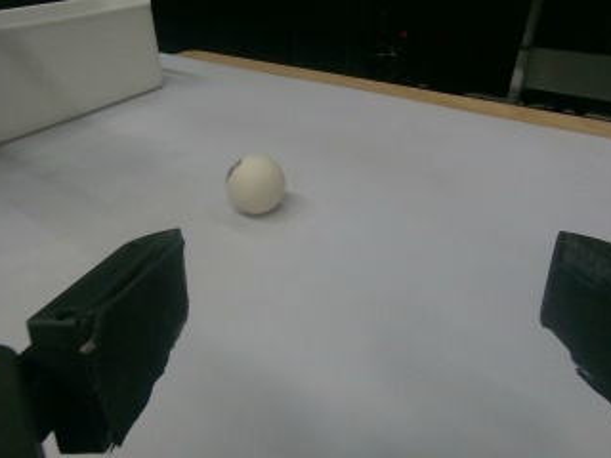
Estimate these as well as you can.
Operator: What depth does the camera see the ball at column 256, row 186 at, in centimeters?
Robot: 26.6
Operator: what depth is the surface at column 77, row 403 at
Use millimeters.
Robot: 62
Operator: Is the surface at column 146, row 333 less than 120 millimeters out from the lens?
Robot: Yep.
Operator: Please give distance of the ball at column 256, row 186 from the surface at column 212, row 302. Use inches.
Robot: 3.2
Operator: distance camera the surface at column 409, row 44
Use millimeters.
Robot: 1780
